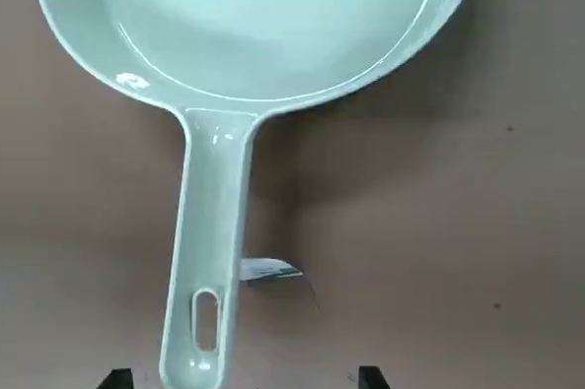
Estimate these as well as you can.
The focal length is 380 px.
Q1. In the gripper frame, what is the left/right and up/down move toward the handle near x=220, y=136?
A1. left 0.014 m, up 0.097 m

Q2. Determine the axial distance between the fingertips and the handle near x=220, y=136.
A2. 0.025 m

